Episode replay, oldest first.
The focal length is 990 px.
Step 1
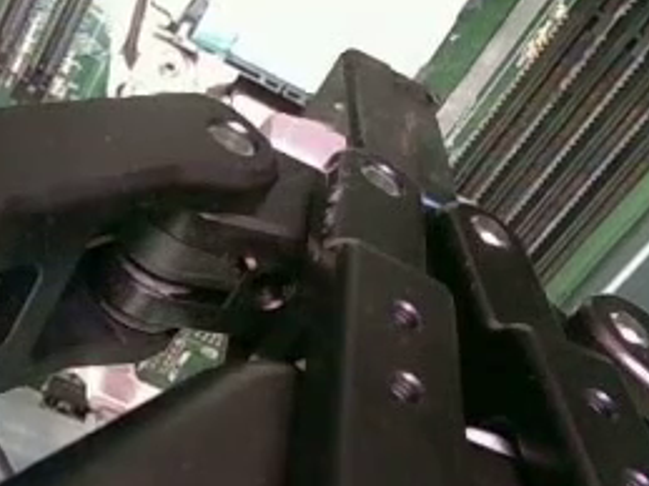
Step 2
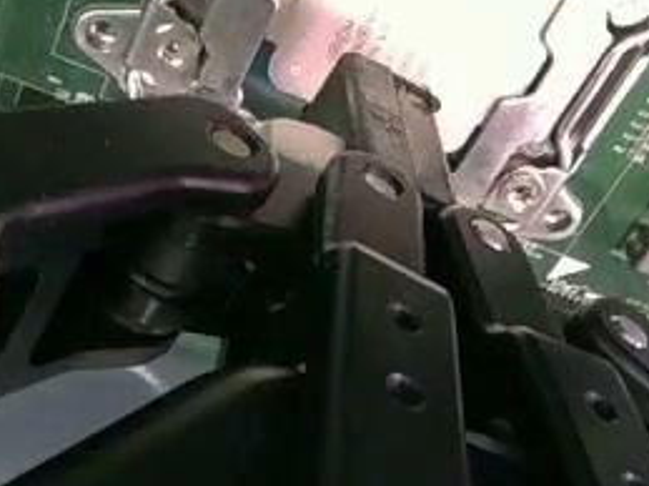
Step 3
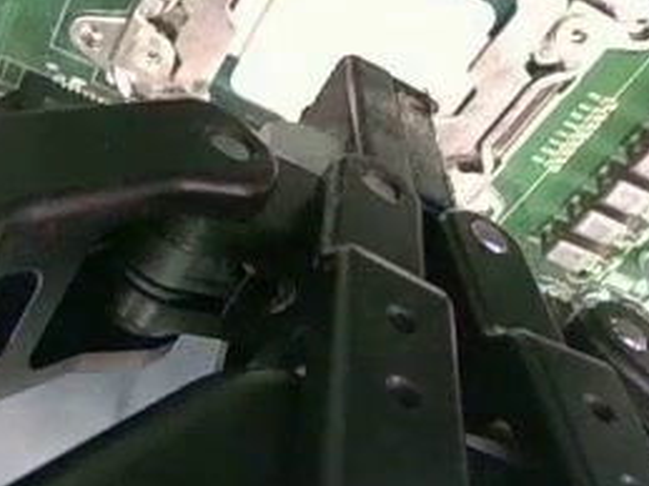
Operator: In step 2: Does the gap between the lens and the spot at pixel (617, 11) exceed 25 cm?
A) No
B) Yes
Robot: A
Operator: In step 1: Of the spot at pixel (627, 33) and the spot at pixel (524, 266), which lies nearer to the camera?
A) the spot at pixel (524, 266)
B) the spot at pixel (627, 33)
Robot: A
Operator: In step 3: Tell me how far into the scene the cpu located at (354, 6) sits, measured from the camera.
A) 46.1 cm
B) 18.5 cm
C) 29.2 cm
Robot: B
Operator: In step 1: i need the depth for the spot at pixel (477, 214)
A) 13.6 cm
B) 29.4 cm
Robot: A
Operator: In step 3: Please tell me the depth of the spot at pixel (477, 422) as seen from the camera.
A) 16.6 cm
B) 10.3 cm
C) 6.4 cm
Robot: B
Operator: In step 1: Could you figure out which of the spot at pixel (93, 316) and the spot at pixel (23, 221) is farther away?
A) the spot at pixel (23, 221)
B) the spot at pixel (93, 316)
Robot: B
